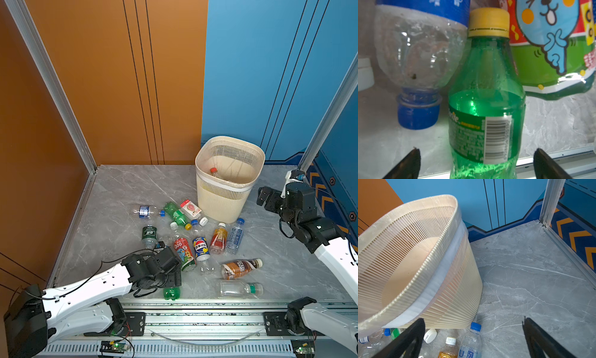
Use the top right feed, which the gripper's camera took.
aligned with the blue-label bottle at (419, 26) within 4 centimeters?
no

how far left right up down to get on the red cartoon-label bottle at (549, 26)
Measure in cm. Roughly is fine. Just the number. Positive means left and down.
[-5, -8]

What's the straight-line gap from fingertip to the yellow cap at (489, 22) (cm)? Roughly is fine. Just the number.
9

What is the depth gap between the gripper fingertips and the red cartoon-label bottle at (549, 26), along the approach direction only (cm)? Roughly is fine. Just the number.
3

